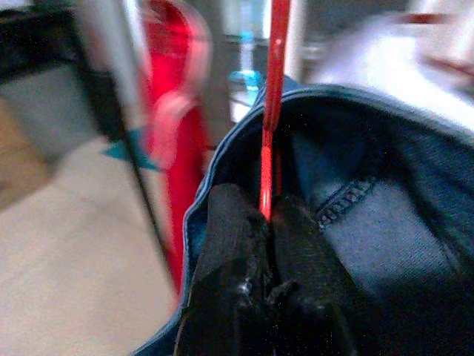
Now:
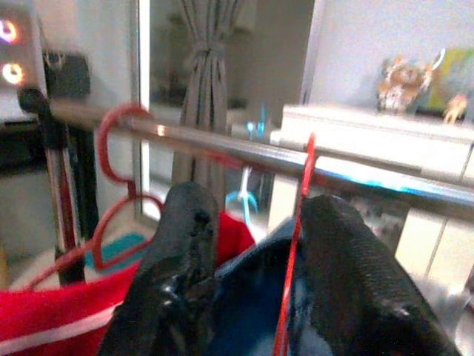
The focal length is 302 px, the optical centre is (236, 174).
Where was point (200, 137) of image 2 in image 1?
out of view
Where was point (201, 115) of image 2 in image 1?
out of view
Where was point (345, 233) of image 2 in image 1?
on the gripper
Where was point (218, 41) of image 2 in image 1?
out of view
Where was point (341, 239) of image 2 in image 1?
on the gripper
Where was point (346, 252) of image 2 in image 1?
on the gripper
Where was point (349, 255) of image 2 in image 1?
on the gripper
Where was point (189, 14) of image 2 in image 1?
out of view
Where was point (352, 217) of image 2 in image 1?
on the gripper
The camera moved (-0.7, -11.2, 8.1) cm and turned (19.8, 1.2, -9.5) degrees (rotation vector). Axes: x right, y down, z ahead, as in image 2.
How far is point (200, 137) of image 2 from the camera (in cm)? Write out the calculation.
In image 1: out of view, so can't triangulate
Depth ≈ 21.5 cm
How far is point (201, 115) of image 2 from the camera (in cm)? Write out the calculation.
In image 1: out of view, so can't triangulate
Depth ≈ 112.9 cm
